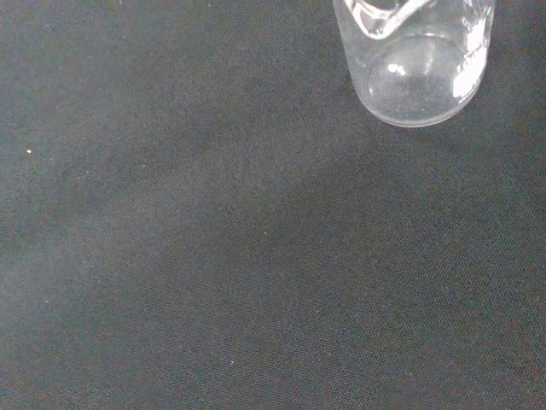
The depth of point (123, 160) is 23.8 cm.
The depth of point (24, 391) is 20.9 cm.
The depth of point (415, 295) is 18.4 cm.
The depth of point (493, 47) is 21.2 cm.
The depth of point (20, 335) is 21.8 cm.
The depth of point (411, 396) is 17.3 cm.
